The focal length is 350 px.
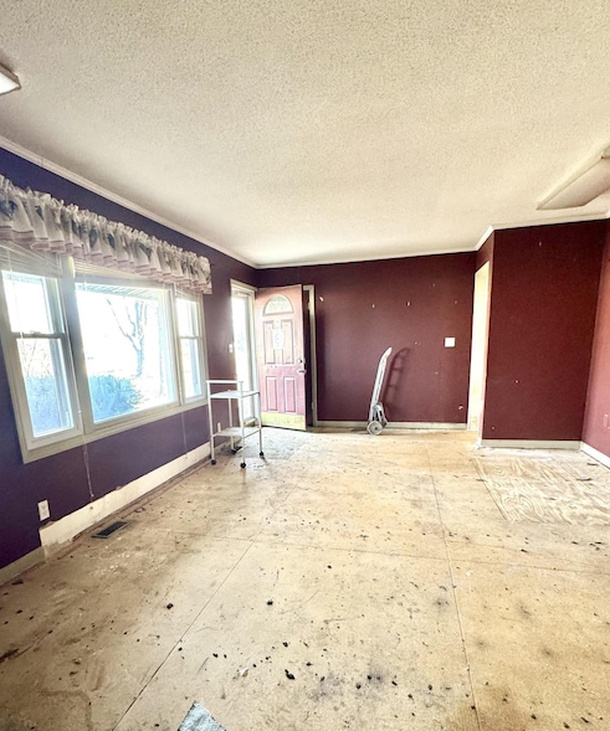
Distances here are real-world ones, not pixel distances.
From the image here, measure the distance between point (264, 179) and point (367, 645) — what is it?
286 centimetres

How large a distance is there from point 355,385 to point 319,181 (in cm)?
333

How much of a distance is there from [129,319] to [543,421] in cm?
452

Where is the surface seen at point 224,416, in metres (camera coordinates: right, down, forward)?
(-1.06, 0.67, 4.44)

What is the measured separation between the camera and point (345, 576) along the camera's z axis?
1.95 meters

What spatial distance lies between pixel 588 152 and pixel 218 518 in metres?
3.54

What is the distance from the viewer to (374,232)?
13.4 ft

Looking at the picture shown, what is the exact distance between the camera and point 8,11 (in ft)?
4.03

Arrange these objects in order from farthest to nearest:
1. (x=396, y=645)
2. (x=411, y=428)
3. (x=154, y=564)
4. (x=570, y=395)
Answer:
(x=411, y=428) > (x=570, y=395) > (x=154, y=564) > (x=396, y=645)

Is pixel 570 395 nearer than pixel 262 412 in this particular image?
Yes

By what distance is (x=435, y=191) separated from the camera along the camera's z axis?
9.96 ft

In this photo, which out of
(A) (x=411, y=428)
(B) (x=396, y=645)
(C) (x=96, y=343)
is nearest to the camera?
(B) (x=396, y=645)

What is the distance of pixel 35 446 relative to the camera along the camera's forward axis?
2100 millimetres

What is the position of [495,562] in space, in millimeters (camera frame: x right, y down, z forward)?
(1097, 1162, 2081)

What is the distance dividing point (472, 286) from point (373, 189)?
113 inches

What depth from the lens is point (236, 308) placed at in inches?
221

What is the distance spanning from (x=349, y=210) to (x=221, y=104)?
1.77m

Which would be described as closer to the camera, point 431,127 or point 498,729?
point 498,729

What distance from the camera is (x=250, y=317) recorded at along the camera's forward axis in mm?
5432

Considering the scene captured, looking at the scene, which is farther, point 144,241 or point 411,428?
point 411,428

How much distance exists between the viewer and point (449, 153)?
2.40 metres

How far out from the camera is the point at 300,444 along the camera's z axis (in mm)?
4543

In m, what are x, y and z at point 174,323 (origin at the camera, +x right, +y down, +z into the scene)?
(-1.32, -0.41, 3.49)
